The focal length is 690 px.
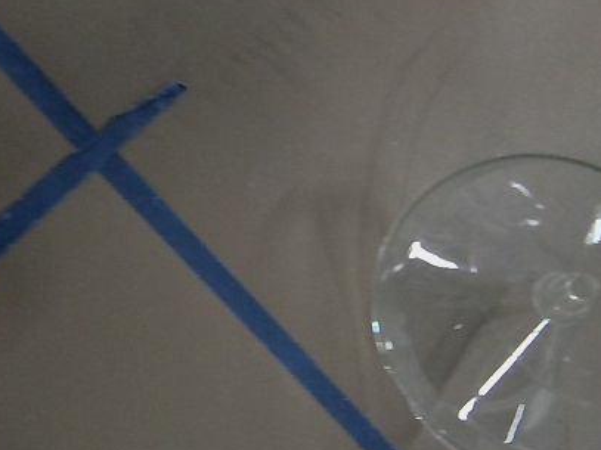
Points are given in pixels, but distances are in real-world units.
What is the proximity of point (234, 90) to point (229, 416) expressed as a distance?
4.85 inches

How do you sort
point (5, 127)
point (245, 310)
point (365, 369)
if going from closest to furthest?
point (5, 127)
point (245, 310)
point (365, 369)

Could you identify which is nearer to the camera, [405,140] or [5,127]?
[5,127]

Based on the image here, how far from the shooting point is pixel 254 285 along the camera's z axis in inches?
10.28

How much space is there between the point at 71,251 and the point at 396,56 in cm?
15.4

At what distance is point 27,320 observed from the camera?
22.9 centimetres

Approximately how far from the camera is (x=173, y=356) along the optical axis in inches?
9.77

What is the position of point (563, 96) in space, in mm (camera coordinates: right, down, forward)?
(124, -61, 329)

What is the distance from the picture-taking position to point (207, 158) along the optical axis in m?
0.253

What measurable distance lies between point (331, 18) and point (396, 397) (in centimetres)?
15.8

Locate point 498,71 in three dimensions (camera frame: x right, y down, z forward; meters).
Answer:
(0.089, -0.069, 0.312)

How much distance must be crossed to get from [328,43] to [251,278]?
3.91 inches

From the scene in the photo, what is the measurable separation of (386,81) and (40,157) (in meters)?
0.141

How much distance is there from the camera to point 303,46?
0.272m

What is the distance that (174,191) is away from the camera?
248 millimetres

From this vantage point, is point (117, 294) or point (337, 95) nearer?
point (117, 294)

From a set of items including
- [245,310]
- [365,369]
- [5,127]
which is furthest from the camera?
[365,369]

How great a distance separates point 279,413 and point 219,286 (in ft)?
0.182

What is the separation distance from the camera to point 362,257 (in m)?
0.282

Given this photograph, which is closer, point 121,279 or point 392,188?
point 121,279

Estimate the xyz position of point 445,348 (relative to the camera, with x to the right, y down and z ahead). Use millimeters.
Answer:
(62, 53, 298)

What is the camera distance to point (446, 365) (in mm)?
298

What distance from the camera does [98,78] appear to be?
23.9 cm
